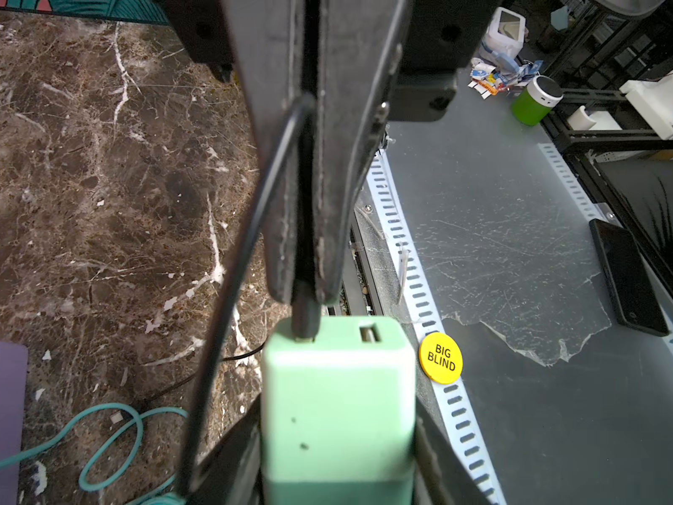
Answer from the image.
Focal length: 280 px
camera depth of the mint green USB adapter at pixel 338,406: 7 cm
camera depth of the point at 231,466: 7 cm
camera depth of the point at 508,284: 39 cm
